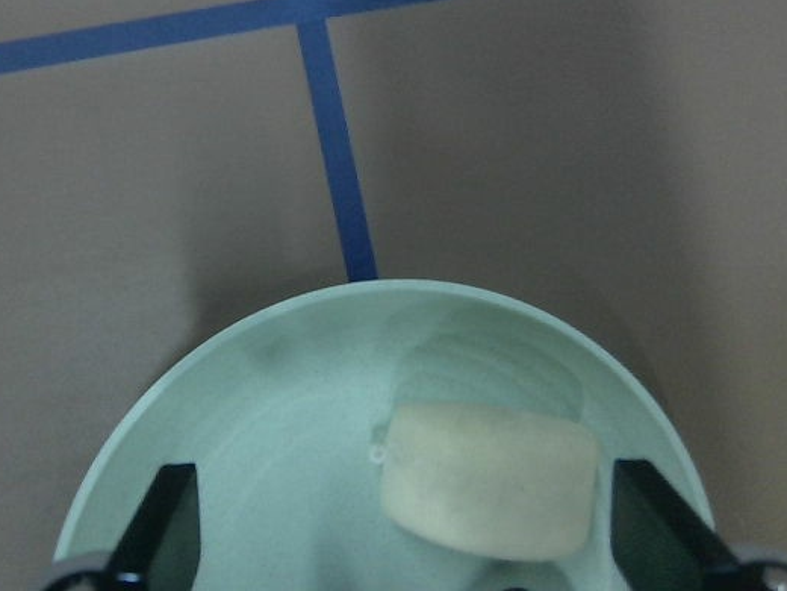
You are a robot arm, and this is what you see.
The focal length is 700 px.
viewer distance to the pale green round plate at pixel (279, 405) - 22.2 cm
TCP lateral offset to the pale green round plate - Left by 3.4 cm
